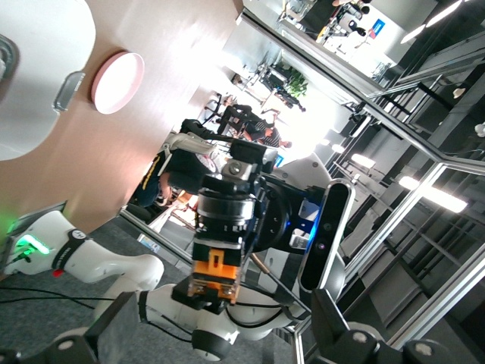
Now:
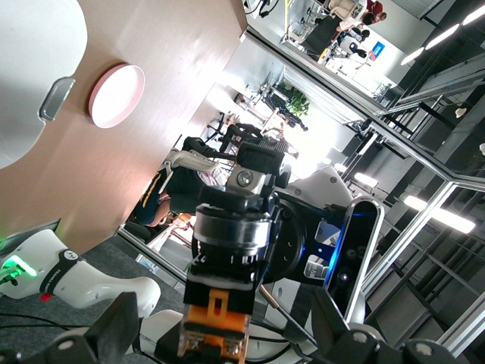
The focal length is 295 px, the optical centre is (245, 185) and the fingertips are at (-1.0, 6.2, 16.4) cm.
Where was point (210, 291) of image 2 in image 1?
[210, 250]
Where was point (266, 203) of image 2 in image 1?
[252, 187]
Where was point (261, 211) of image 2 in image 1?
[248, 193]
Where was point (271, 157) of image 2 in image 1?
[256, 150]
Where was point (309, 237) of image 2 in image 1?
[294, 214]
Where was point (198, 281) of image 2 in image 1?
[202, 243]
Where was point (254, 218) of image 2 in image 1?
[241, 198]
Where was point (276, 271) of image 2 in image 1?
[265, 242]
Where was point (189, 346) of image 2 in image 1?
[196, 290]
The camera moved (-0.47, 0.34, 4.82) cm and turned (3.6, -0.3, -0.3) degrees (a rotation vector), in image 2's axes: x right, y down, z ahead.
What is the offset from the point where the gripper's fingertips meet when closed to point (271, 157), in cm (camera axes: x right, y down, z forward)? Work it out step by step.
Match in image 1: (256, 150)
Lens distortion: small, but the point shifts too little to triangulate reliably
Depth ≈ 19.8 cm
Right of the camera = (x − centre x) × depth ÷ focal length = (271 − 245) × 19.8 ÷ 295 = 1.7 cm
Down from the camera = (y − centre y) × depth ÷ focal length = (157 − 185) × 19.8 ÷ 295 = -1.9 cm
Offset = (right, down, depth) − fingertips = (1.7, -1.9, 19.8) − (-1.0, 6.2, 16.4) = (2.7, -8.1, 3.4) cm
If I closed now, would that point be between the fingertips? no
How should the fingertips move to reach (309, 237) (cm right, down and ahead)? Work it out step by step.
Match in image 1: (294, 214)
Lens distortion: small
With the camera's turn undone = (294, 214) rotated by (-3.6, 0.3, 0.3) degrees = (296, 233)
Shift in x = 296 − 309 = -13 px
Pixels from centre = 296 − 245 = 51 px
Depth = (focal length × move right − pixels from centre × move ahead) ÷ shift = (295 × (-0.47) − 51 × 4.82) ÷ (-13) = (-138.65 − 245.82) ÷ (-13) = -384.47 ÷ (-13) = 29.6 cm
Right of the camera = (x − centre x) × depth ÷ focal length = (309 − 245) × 29.6 ÷ 295 = 6.4 cm
Down from the camera = (y − centre y) × depth ÷ focal length = (237 − 185) × 29.6 ÷ 295 = 5.2 cm
Offset = (right, down, depth) − fingertips = (6.4, 5.2, 29.6) − (-1.0, 6.2, 16.4) = (7.4, -1.0, 13.2) cm
If I closed now, would that point be between the fingertips? no
